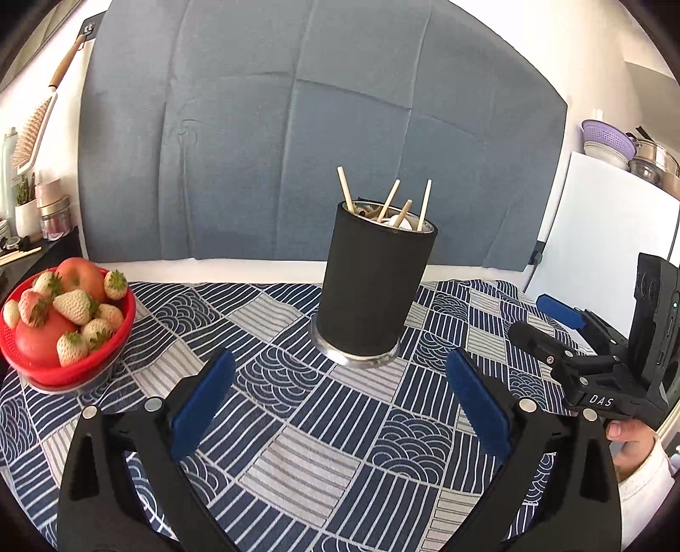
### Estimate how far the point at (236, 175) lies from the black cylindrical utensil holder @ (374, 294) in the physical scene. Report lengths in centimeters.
~27.2 centimeters

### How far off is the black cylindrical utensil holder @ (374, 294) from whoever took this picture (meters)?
~0.246 meters

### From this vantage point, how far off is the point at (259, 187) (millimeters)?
~371 millimeters

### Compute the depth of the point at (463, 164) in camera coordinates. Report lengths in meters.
~0.456 meters

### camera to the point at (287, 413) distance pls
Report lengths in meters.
~0.216 meters

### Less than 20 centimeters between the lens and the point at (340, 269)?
no

